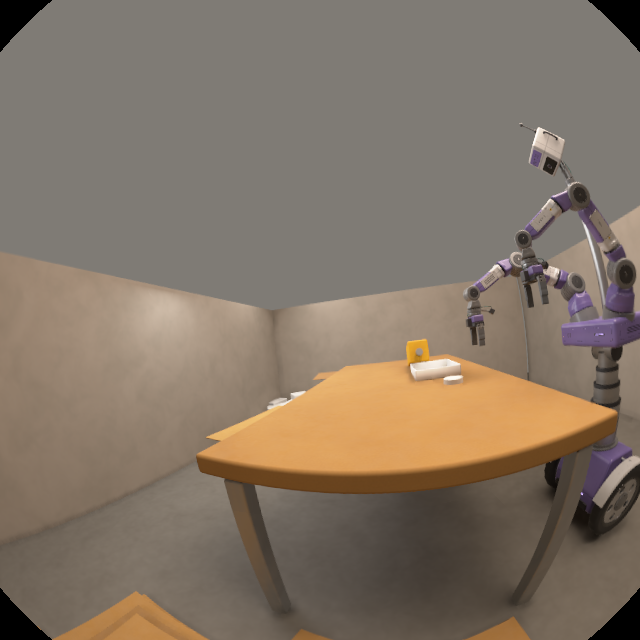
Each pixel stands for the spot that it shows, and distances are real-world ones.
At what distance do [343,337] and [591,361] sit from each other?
126.56 inches

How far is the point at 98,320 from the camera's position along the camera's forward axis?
48.87 inches

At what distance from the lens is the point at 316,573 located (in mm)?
673

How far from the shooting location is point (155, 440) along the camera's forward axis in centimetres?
152.6

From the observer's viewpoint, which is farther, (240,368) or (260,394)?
(260,394)

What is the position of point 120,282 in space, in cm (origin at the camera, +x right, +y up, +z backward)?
(-148.4, 27.9, -144.6)

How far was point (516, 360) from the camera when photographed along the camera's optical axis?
9.343 ft

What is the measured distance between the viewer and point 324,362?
365.6 centimetres

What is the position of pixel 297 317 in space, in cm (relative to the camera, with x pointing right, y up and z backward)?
(-34.2, 3.8, -381.7)

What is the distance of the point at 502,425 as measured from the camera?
432 millimetres

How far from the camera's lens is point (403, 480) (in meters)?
0.368

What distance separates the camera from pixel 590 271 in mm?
1342

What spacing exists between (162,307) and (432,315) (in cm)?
323.4

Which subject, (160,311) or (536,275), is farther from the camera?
(160,311)

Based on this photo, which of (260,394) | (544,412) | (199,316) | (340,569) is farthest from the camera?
(260,394)

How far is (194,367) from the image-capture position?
84.62 inches

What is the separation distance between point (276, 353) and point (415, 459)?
3593 mm

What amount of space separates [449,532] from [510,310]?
324.7cm

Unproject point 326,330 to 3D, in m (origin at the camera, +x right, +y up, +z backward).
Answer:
(0.095, -0.154, -3.678)

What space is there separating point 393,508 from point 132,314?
7.181 feet

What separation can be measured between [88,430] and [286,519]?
4.450ft

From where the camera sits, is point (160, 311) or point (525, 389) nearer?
point (525, 389)

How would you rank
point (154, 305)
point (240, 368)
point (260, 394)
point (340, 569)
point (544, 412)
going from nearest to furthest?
1. point (544, 412)
2. point (340, 569)
3. point (154, 305)
4. point (240, 368)
5. point (260, 394)
